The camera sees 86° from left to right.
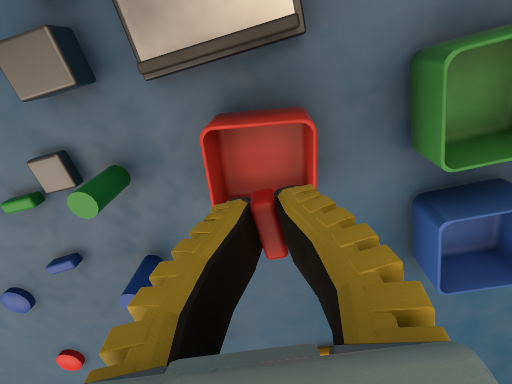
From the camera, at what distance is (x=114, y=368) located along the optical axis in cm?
6.6

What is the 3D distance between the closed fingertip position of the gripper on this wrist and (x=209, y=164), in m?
0.08

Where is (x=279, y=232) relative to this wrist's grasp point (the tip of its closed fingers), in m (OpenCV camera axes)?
(0.005, 0.005, -0.007)

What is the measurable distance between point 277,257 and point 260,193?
3.4 centimetres

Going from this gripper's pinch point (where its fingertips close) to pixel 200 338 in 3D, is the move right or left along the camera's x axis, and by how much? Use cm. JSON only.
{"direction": "left", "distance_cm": 2.3}

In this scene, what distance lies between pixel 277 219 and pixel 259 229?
10 mm

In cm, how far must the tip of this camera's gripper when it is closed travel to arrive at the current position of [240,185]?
12.0

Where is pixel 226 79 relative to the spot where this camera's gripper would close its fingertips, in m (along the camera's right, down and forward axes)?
(-0.030, -0.103, 0.078)

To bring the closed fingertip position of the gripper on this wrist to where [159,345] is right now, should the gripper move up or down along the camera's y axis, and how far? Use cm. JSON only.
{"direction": "down", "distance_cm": 2.5}

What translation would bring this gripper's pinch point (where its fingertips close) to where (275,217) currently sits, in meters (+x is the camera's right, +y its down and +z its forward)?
(0.003, -0.002, -0.011)

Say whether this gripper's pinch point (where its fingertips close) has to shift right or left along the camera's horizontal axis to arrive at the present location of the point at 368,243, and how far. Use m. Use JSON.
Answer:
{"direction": "right", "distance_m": 0.028}

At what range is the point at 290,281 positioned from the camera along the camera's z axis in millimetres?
310

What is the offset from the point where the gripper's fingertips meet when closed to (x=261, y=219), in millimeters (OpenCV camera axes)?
(-4, -1, -10)

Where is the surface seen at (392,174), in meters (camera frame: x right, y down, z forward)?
(0.122, -0.016, 0.247)

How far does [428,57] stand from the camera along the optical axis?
18.0 centimetres

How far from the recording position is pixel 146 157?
0.25 metres

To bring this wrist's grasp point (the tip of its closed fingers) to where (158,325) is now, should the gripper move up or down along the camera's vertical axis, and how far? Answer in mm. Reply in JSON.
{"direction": "down", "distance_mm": 22}

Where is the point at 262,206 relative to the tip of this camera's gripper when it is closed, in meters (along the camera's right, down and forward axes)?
(-0.003, -0.008, -0.013)

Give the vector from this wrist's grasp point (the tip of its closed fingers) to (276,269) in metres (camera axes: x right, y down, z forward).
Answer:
(0.016, 0.071, 0.164)
